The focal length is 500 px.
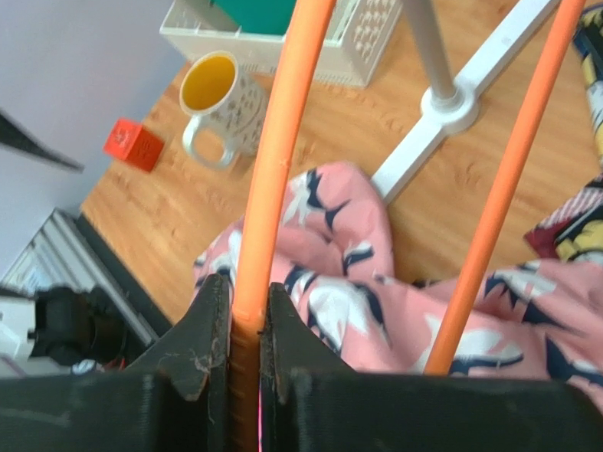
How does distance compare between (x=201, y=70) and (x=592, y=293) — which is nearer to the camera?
(x=592, y=293)

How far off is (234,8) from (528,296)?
18.36 inches

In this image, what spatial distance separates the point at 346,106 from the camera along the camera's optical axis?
2.123ft

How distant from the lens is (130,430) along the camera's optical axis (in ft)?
0.10

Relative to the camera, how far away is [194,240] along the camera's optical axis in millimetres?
684

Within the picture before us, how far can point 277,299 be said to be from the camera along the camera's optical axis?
12.0cm

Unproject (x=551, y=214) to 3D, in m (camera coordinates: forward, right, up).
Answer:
(0.499, 0.239, 0.011)

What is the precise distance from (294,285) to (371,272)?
75 mm

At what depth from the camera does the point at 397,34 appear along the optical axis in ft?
2.14

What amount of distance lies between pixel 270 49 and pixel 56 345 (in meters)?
0.46

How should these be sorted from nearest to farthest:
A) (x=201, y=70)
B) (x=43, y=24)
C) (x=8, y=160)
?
(x=201, y=70)
(x=43, y=24)
(x=8, y=160)

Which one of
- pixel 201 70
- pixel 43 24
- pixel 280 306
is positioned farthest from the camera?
pixel 43 24

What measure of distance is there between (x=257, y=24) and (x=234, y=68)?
0.261 feet

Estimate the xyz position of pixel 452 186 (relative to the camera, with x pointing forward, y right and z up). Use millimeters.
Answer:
(550, 161, 42)

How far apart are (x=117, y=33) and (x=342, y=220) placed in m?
0.49

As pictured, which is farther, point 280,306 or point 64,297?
point 64,297

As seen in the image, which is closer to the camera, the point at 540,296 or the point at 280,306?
the point at 280,306

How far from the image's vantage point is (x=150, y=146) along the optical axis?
29.82 inches

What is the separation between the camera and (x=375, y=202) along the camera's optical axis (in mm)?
527

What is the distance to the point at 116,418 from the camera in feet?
0.10

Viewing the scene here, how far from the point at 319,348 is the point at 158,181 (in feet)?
2.33

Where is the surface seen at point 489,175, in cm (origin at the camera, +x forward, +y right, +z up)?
(53.7, 19.5, 5.2)

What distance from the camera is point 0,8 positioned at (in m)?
0.64
